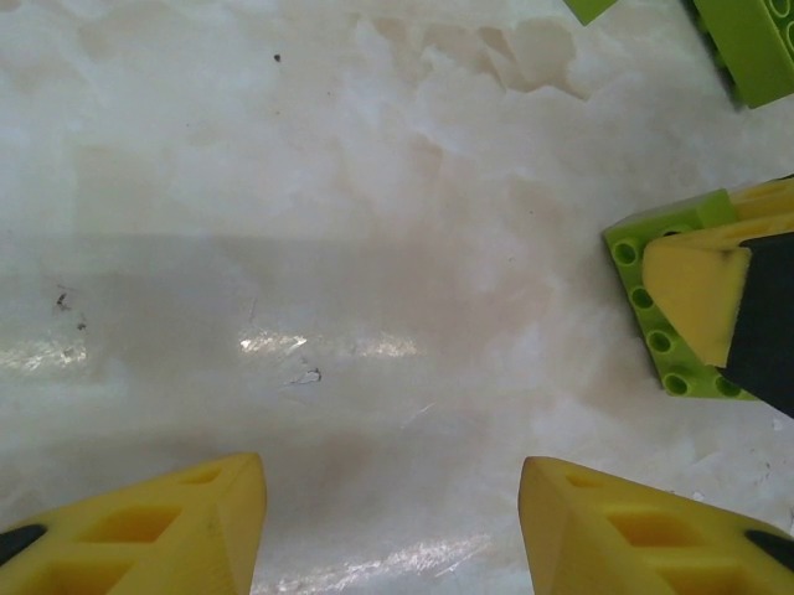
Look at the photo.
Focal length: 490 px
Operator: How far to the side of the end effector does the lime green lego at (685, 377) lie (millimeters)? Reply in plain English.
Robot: The sideways correction needed to align the end effector with the lime green lego at (685, 377) is 94 mm to the right.
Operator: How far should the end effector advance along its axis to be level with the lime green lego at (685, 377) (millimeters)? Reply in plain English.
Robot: Depth-wise, along the approach, the lime green lego at (685, 377) lies in front of the fingers by 61 mm.
